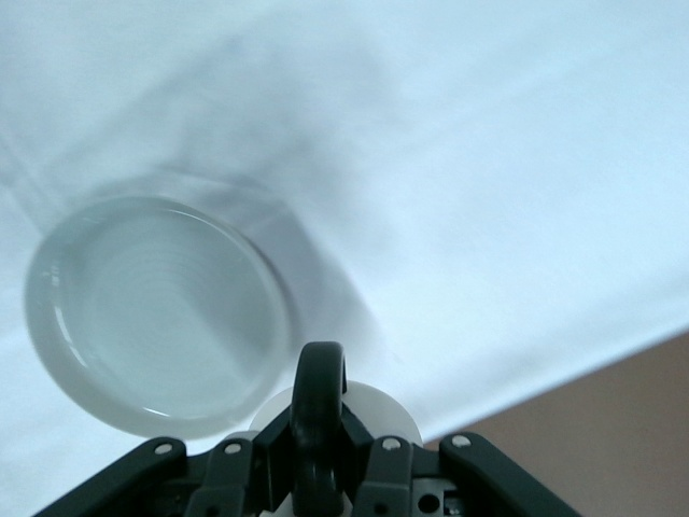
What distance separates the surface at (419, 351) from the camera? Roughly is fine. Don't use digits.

Thirty centimetres.

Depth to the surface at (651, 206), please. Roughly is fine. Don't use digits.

Twenty-six centimetres.

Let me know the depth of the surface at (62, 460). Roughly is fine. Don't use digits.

Thirty-four centimetres.

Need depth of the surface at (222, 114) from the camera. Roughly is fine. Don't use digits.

Twenty-six centimetres.

